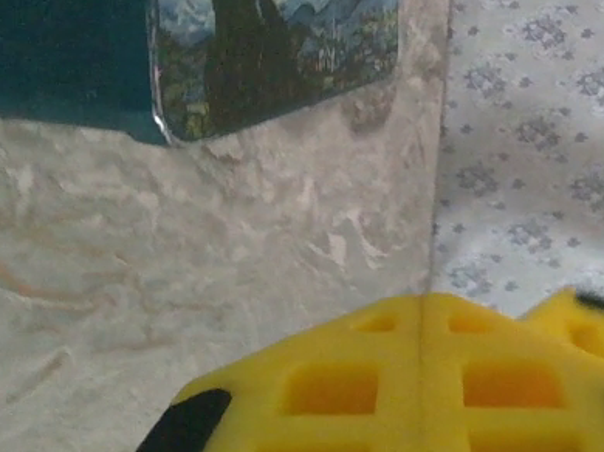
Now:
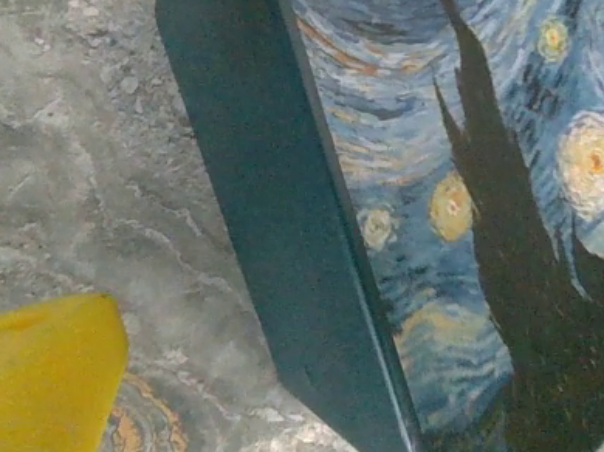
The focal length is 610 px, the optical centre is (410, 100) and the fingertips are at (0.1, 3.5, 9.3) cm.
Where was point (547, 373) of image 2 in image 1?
[233, 50]
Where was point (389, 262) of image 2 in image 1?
out of view
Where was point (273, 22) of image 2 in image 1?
out of view
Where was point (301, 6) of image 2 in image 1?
out of view
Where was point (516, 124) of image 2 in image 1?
out of view
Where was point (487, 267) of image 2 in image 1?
out of view
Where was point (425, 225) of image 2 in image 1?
out of view
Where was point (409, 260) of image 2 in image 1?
out of view
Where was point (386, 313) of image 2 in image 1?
out of view
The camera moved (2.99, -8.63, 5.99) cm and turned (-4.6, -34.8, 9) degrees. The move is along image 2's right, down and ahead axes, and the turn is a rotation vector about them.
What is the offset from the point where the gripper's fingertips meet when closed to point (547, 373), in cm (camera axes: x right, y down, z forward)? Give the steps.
Match in image 1: (233, 50)
Lens distortion: small
Corrected for the turn = (233, 50) rotated by (4.6, 34.8, -9) degrees = (604, -3)
Parallax in y = -3 - 373 = -376 px
Pixels from centre = -3 - 100 = -103 px
Depth = (focal length * move down - pixels from centre * move ahead) / parallax = (610 * (-8.63) - (-103) * 5.99) / (-376) = (-5264.3 - (-616.97)) / (-376) = -4647.33 / (-376) = 12.4 cm
Right of the camera = (x - centre x) * depth / focal length = (547 - 410) * 12.4 / 610 = 2.8 cm
Down from the camera = (y - centre y) * depth / focal length = (373 - 100) * 12.4 / 610 = 5.5 cm
From the fingertips = (right, down, depth) - fingertips = (2.8, 5.5, 12.4) - (0.1, 3.5, 9.3) = (2.7, 2.0, 3.1) cm
Between the fingers? no
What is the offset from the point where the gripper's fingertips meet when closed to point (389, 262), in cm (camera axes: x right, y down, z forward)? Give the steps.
Match in image 1: out of view, so can't triangulate
Depth ~ 10.0 cm
Right of the camera = (x - centre x) * depth / focal length = (389 - 410) * 10.0 / 610 = -0.3 cm
Down from the camera = (y - centre y) * depth / focal length = (262 - 100) * 10.0 / 610 = 2.7 cm
From the fingertips = (right, down, depth) - fingertips = (-0.3, 2.7, 10.0) - (0.1, 3.5, 9.3) = (-0.4, -0.8, 0.7) cm
Between the fingers? maybe
